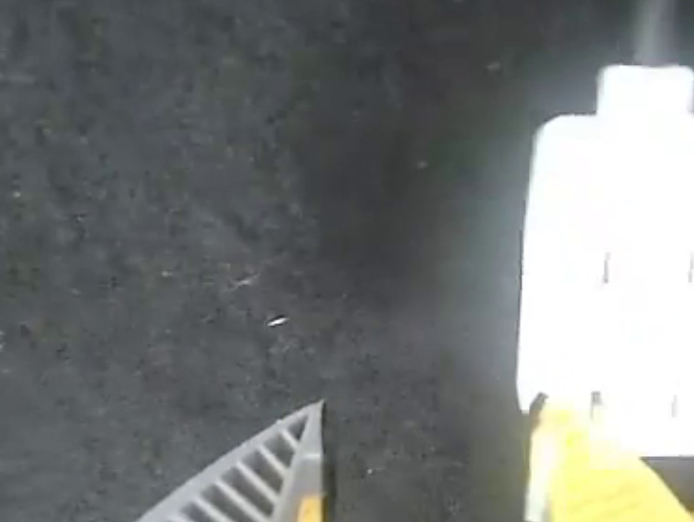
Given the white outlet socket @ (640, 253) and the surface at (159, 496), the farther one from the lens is the surface at (159, 496).
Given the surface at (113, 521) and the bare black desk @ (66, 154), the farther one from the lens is the surface at (113, 521).
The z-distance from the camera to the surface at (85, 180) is 133 millimeters.
